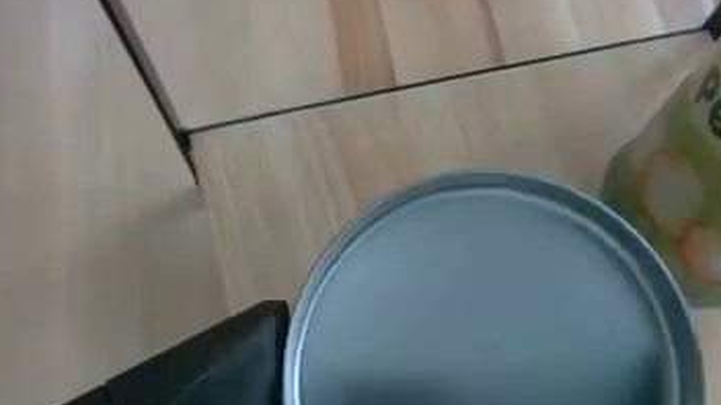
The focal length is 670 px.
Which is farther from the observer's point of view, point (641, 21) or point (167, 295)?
point (641, 21)

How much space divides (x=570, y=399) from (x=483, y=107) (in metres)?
0.14

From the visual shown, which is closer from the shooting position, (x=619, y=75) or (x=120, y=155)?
(x=619, y=75)

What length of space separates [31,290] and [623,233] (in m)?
0.21

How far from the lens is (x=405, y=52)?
0.29 meters

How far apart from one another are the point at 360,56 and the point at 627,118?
0.12 m

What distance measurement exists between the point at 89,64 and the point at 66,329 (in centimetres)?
10.5

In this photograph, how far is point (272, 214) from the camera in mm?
216

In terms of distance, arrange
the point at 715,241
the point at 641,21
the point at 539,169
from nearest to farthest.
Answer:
1. the point at 715,241
2. the point at 539,169
3. the point at 641,21

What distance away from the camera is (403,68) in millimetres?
287

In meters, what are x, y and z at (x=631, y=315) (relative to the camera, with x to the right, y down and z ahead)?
(0.047, 0.020, 0.110)

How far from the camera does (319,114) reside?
8.98 inches

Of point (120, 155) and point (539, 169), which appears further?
point (120, 155)

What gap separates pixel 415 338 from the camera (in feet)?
0.36

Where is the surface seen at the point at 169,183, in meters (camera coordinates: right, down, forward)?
(-0.070, -0.007, 0.266)

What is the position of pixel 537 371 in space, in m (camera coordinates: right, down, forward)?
(0.030, 0.028, 0.109)

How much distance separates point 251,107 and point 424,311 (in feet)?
0.60

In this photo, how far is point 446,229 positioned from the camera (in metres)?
0.12

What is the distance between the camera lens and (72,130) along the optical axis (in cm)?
27.3

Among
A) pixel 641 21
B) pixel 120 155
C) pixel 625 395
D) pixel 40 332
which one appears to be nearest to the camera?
pixel 625 395

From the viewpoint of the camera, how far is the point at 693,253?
0.18 meters

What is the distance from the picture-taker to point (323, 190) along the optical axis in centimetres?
21.9
